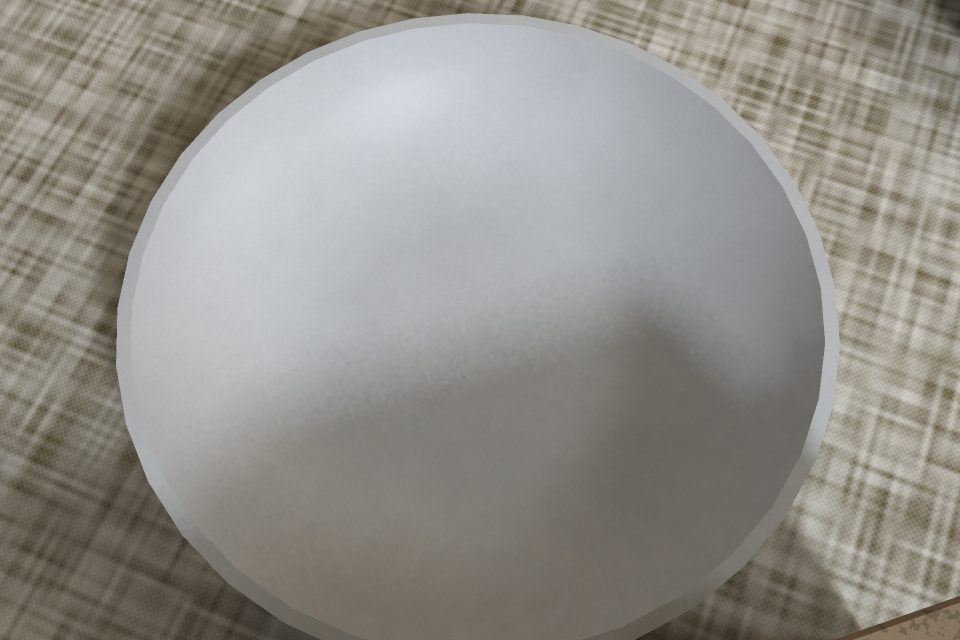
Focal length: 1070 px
Between the surface at (567, 600) and the bowl seen at (477, 337), the one that lies farther from the camera is the bowl seen at (477, 337).
The straight-line distance between the bowl seen at (477, 337) and the surface at (452, 122) is 55 millimeters.
Taking depth into account, the surface at (567, 600) and the surface at (18, 391) are 135 millimeters apart.
